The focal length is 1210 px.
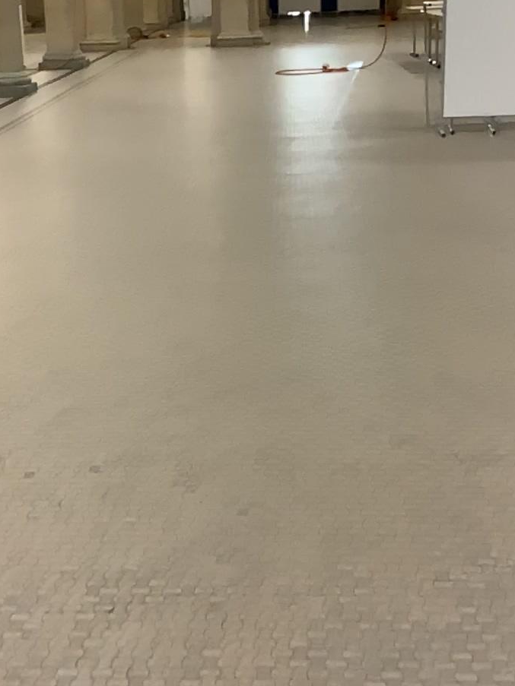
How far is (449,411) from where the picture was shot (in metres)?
4.12

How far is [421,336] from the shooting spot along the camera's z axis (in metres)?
4.85

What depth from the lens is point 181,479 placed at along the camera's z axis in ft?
12.0

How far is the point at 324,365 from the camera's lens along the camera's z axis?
15.0 ft

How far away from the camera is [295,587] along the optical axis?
119 inches

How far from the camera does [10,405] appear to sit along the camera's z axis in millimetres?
4266

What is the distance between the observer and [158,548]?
324 cm

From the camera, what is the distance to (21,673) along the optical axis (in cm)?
269

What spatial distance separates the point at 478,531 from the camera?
3294 millimetres
